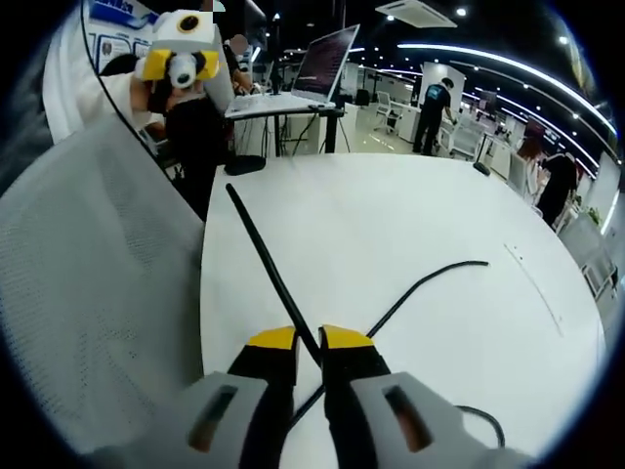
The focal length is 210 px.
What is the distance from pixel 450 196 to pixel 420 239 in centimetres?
24.1

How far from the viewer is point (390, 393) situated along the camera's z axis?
0.170ft

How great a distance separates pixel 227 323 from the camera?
0.622 ft

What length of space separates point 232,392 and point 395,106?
470.7 centimetres

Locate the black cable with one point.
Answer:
[265,254]

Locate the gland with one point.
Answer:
(181,71)

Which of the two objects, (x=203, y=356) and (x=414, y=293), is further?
(x=414, y=293)

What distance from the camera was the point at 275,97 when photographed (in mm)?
581

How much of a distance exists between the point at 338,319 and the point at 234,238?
18.2cm

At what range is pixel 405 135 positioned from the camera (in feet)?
11.057

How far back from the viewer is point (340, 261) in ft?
0.871

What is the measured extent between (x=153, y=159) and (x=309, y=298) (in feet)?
0.986

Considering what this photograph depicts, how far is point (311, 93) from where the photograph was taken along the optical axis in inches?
19.14

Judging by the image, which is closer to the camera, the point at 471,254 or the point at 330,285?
the point at 330,285

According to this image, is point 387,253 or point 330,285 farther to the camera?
point 387,253

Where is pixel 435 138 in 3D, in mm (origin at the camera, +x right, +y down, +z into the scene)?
(1893, -1507, 2522)

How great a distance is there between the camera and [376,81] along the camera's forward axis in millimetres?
4047

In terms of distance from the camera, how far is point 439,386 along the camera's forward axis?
0.139 metres

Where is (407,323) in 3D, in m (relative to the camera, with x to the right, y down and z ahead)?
(0.107, 0.100, 0.199)
